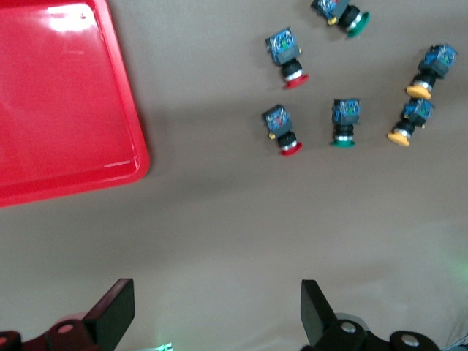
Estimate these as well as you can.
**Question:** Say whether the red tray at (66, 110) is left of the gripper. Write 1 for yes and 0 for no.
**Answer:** 1

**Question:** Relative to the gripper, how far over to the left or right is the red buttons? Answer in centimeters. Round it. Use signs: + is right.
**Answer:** +8

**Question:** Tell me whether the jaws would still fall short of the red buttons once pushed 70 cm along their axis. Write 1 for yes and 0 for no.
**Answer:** 0

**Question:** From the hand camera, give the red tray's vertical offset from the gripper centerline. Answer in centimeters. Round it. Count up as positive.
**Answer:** +14

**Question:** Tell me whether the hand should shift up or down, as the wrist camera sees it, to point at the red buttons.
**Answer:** up

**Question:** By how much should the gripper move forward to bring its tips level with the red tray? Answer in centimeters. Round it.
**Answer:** 24

